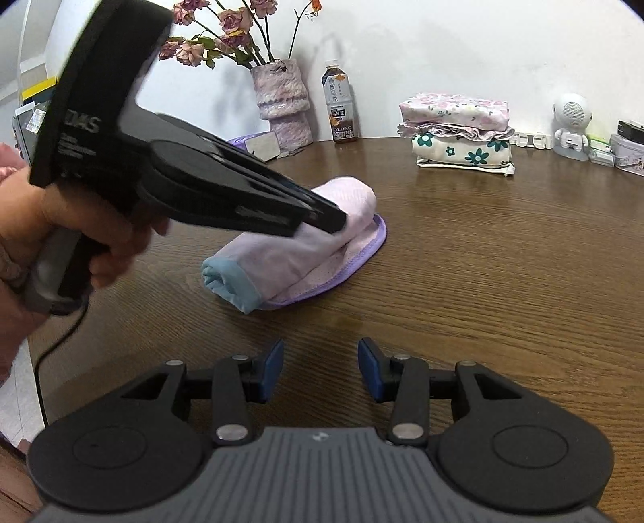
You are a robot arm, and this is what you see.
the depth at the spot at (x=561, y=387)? 11.9 cm.
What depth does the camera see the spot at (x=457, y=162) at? 39.6 cm.
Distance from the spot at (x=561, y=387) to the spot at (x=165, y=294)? 34.1 cm.
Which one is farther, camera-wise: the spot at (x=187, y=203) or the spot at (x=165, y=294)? The spot at (x=165, y=294).
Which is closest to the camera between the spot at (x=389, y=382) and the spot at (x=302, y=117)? The spot at (x=389, y=382).
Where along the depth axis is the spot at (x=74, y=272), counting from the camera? 11.4 cm.
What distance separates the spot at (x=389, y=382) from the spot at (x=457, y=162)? 40.8 cm.
